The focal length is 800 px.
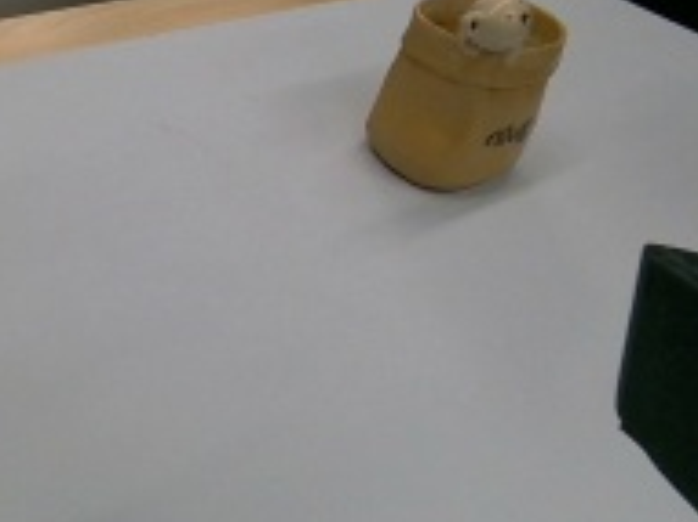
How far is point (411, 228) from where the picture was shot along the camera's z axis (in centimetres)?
38.9

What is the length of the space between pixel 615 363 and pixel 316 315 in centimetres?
12.2

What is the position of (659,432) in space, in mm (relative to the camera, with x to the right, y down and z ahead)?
(34, 19, 98)

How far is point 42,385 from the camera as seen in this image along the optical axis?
0.879 ft

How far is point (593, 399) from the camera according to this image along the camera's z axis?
32.9 centimetres

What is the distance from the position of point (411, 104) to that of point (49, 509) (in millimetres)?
254

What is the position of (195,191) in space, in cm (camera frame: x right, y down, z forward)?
(-7.4, -3.3, 37.4)

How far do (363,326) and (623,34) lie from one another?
1.332ft

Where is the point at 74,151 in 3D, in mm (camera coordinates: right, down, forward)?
(-136, -55, 377)

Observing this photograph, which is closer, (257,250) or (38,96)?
(257,250)

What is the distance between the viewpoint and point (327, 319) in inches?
12.93

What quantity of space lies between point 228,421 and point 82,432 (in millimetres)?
51

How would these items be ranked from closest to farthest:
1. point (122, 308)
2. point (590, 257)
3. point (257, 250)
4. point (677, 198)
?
point (122, 308) → point (257, 250) → point (590, 257) → point (677, 198)

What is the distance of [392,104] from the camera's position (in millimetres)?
406

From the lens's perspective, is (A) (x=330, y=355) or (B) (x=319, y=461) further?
(A) (x=330, y=355)

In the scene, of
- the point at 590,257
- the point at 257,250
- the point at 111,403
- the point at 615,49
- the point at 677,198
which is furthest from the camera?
the point at 615,49

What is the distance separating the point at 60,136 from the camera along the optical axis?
38.3cm

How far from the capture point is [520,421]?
1.021ft

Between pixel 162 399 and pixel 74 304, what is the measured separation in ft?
0.19

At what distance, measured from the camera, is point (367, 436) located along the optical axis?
288 millimetres

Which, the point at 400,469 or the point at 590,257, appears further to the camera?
the point at 590,257

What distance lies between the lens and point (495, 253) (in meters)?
0.39

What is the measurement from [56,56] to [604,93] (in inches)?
13.66
